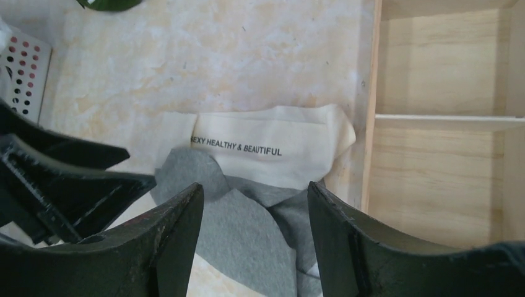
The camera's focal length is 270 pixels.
1. How far away along the pointing direction is the grey cloth near x=255, y=241 from the gripper fingertips (cm)? Just the number.
3
